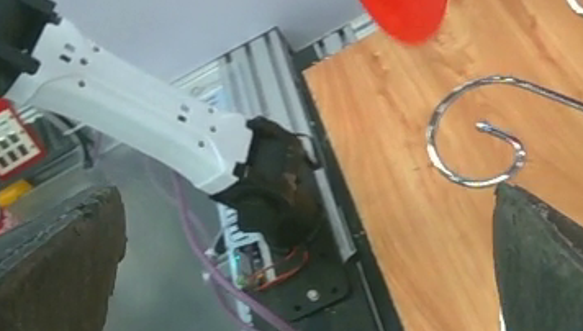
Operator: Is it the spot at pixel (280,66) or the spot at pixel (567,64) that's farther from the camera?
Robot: The spot at pixel (280,66)
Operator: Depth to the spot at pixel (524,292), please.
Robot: About 120 millimeters
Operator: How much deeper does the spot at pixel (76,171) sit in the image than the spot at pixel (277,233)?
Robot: About 271 millimeters
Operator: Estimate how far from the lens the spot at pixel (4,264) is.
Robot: About 102 millimeters
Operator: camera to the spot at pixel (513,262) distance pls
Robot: About 126 millimeters
